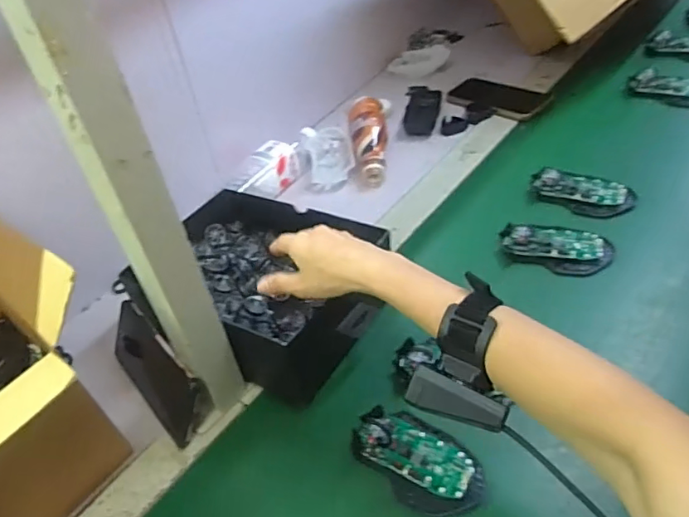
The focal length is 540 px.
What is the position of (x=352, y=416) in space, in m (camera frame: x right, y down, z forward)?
(0.006, 0.152, 0.521)

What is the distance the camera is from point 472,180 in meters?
0.813

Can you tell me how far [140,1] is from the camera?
61.2 cm

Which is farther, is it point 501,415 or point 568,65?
point 568,65

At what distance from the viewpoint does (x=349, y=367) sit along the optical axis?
0.570 m

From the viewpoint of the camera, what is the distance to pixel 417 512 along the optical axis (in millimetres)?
471

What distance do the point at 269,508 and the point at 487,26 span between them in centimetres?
116.7

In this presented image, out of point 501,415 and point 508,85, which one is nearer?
point 501,415

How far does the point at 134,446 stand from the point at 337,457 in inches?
8.27

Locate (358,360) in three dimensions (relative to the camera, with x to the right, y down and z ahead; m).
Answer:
(0.013, 0.108, 0.572)

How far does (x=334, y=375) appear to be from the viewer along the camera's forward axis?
564 mm

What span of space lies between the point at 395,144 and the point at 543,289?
37.6 cm

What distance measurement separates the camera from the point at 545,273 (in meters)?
0.669

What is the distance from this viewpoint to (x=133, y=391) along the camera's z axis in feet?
1.918

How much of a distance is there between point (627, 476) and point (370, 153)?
1.949ft

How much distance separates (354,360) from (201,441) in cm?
17.7

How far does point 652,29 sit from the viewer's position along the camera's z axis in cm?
118.2

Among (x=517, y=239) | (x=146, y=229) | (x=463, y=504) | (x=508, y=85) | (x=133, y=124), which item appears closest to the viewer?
(x=133, y=124)

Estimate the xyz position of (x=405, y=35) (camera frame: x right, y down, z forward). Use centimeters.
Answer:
(12.4, -47.9, 120.3)

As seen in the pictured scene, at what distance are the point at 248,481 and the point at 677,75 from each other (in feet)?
3.192

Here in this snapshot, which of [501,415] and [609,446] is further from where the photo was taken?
[501,415]

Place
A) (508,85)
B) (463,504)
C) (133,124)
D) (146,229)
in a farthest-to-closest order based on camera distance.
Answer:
1. (508,85)
2. (463,504)
3. (146,229)
4. (133,124)

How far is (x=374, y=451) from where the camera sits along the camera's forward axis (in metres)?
0.494
